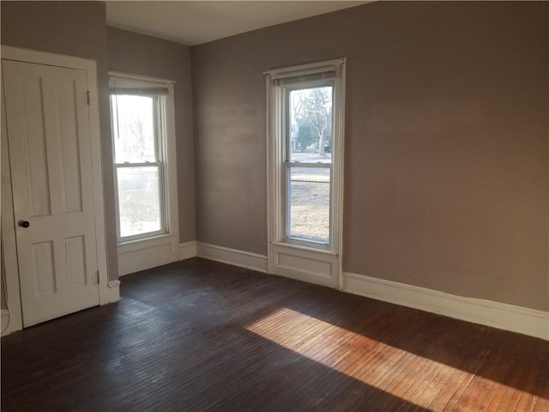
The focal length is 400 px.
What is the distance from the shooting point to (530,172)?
2955 millimetres

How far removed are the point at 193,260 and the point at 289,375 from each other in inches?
114

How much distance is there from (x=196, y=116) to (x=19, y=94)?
2316mm

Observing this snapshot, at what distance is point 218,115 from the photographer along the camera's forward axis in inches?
193

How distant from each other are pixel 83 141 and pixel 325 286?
2678 millimetres

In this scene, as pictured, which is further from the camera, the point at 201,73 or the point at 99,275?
the point at 201,73

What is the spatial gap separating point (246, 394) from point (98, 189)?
226cm

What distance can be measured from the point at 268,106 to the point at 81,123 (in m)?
1.90

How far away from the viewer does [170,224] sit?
504 cm

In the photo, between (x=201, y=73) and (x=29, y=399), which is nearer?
(x=29, y=399)

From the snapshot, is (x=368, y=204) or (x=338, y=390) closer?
(x=338, y=390)

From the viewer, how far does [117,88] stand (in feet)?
14.2

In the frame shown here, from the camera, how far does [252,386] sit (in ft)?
8.00

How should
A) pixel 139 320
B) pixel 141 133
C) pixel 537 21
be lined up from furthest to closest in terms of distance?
pixel 141 133
pixel 139 320
pixel 537 21

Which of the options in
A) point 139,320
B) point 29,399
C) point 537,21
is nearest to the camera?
point 29,399

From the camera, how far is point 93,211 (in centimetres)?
357

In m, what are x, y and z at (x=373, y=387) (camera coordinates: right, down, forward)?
(0.60, 1.10, 2.41)

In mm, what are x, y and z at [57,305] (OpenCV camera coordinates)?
(-1848, 852, 3404)

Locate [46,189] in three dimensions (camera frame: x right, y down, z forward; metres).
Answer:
(-1.86, -0.14, 3.26)

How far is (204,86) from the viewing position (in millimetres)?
4980

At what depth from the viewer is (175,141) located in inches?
195

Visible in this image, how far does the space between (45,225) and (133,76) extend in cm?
198

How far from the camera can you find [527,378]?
2490mm
